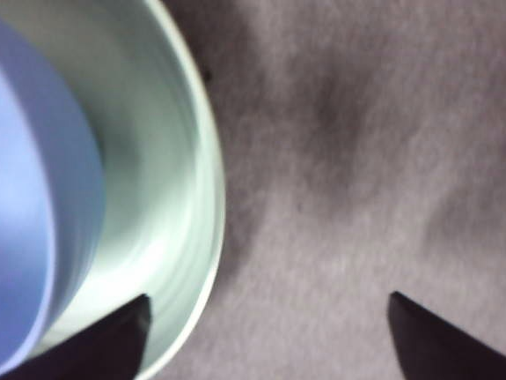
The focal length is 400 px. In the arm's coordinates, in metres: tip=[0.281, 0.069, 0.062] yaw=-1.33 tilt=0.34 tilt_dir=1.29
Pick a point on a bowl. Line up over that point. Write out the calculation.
Bowl: pixel (16, 220)
Going straight down, the gripper lands at: (298, 265)
Offset right in the image ~ -0.123 m
Offset up in the image ~ 0.013 m
Image right, in the arm's axes = (cos(yaw), sin(yaw)) = (cos(-1.33), sin(-1.33)) = (0.238, -0.971)
Image up, in the arm's axes = (-sin(yaw), cos(yaw)) = (0.971, 0.238)
Move = offset right * image right + offset up * image up = -0.123 * (0.238, -0.971) + 0.013 * (0.971, 0.238) = (-0.017, 0.123) m
Target = tip + move = (0.281, 0.069) + (-0.017, 0.123) = (0.264, 0.192) m
Length of the move = sqrt((-0.017)**2 + 0.123**2) = 0.124 m
Already lined up (within 0.02 m)? 0.124 >= 0.02, so no
